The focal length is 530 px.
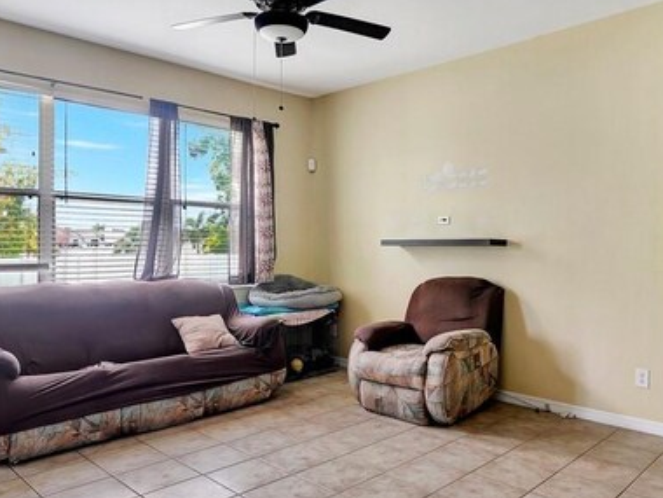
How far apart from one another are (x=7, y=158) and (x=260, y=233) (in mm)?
2141

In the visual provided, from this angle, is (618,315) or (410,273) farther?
(410,273)

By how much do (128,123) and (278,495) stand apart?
11.1 feet

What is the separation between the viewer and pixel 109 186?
4.56 meters

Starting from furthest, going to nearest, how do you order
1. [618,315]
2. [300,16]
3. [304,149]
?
[304,149] > [618,315] > [300,16]

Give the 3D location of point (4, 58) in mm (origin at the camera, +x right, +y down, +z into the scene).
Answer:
(-2308, -1339, 4066)

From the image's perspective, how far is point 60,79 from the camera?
14.1ft

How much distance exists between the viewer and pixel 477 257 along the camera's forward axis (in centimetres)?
444

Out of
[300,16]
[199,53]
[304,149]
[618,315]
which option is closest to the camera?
[300,16]

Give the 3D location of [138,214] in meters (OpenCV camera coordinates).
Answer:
(-1.63, -0.29, 4.71)

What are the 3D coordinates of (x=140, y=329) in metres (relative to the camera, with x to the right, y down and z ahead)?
(-1.47, 0.63, 4.23)

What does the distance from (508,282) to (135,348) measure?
297 cm

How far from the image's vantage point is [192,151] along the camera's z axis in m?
5.07

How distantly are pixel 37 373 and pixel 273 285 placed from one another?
2.21m

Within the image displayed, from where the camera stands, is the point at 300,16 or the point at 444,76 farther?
the point at 444,76

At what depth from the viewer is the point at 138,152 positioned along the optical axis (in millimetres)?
4726

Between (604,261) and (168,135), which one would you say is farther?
(168,135)

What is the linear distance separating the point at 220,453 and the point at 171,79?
10.8 ft

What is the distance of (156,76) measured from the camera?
4.84 meters

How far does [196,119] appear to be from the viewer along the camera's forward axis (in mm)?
5059

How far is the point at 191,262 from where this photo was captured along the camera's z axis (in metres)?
5.03

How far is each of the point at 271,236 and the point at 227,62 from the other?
1644mm

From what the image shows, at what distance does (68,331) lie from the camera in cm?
393
